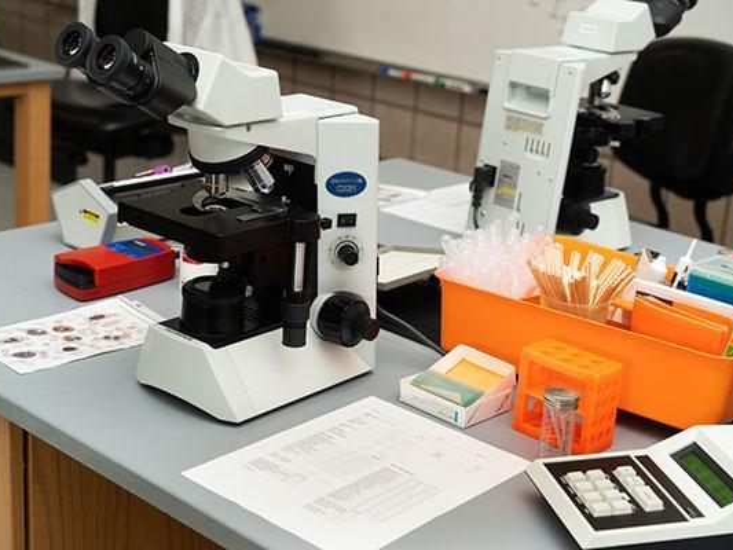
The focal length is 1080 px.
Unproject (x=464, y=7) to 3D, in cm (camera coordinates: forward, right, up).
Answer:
(354, 32, 87)

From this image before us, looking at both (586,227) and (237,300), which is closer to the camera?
(237,300)

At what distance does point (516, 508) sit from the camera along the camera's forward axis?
127 cm

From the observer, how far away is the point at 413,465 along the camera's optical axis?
1336 mm

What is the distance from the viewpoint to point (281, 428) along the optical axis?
1406 mm

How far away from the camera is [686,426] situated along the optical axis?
1.42 metres

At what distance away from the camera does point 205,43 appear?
3702mm

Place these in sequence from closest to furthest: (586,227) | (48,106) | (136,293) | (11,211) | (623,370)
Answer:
(623,370) < (136,293) < (586,227) < (48,106) < (11,211)

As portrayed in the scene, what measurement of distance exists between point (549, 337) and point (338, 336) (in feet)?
0.98

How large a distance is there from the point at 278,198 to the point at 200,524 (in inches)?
18.5

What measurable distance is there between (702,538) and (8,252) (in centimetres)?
131

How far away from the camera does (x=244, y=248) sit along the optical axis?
1343 mm

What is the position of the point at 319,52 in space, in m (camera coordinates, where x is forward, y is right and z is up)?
(3.98, -0.17, 0.82)

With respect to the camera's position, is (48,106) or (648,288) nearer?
(648,288)

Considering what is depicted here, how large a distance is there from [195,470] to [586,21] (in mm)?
1270

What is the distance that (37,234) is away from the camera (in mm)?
2049

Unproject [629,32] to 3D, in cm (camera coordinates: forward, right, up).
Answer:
(210, 51, 47)

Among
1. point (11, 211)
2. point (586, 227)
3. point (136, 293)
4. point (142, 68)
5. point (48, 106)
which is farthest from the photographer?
point (11, 211)

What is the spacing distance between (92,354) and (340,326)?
37 cm

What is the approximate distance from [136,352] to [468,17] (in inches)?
89.3

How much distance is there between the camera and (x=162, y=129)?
12.1 feet

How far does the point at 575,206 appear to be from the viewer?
2.13 m

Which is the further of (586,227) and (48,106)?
(48,106)
